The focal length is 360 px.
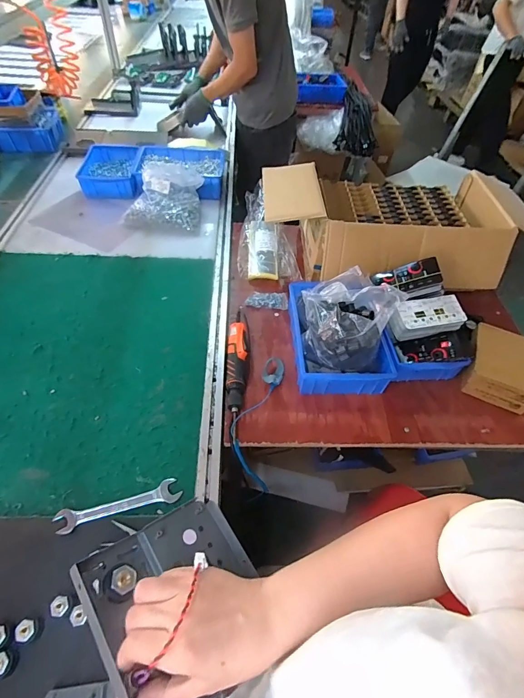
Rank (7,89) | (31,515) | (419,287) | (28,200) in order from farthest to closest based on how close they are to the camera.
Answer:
(7,89) → (28,200) → (419,287) → (31,515)

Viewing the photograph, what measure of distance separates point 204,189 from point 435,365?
2.914 feet

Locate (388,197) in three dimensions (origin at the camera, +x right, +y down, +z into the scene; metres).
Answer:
(0.371, -0.444, 1.045)

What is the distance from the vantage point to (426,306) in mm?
811

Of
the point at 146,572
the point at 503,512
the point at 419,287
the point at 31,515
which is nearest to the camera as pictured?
the point at 503,512

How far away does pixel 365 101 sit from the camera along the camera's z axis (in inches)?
74.16

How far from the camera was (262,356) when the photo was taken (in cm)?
85.6

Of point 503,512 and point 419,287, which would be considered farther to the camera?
point 419,287

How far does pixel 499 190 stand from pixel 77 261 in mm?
1207

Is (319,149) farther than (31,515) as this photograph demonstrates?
Yes

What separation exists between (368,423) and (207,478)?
35.8cm

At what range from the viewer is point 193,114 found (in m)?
1.453

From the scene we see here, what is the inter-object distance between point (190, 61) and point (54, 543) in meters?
2.403

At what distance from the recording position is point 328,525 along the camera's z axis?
105.1 centimetres

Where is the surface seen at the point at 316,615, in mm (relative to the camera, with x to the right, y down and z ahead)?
(43, 213, 286)

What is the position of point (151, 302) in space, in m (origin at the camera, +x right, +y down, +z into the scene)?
(-0.276, -0.116, 0.891)

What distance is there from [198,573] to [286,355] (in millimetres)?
597

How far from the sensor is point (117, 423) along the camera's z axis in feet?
2.277

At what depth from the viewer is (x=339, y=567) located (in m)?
0.312

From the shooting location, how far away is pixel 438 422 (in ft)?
2.523

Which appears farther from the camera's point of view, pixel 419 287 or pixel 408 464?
pixel 408 464

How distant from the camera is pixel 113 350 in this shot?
31.11 inches

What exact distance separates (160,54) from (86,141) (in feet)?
3.420
